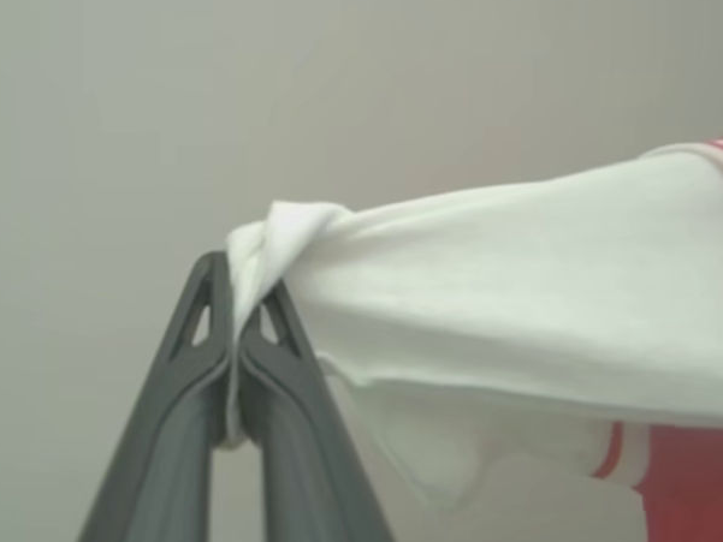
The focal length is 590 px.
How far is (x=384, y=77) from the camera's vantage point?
0.397 metres

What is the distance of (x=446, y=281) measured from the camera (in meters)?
0.136

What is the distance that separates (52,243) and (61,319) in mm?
57

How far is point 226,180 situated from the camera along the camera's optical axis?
1.266 feet

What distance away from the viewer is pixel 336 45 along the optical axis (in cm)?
38.0

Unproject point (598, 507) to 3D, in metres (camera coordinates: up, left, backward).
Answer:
(-0.194, -0.188, -0.550)

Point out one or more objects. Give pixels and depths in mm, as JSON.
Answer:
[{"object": "pale wall", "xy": [45, 60], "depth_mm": 326}]

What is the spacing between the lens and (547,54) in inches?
17.02

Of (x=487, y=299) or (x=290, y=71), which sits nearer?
(x=487, y=299)

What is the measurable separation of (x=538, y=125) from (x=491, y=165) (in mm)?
42

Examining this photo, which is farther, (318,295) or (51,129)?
(51,129)

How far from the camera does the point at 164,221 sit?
15.12 inches

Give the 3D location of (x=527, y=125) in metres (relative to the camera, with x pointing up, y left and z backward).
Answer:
(0.102, -0.112, -0.441)

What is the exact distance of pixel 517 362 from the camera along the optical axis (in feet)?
0.446

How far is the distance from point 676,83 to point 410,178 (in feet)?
0.652

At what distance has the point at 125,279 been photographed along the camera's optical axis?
390 millimetres

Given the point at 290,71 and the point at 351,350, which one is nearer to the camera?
the point at 351,350

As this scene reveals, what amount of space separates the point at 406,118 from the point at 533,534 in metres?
0.360
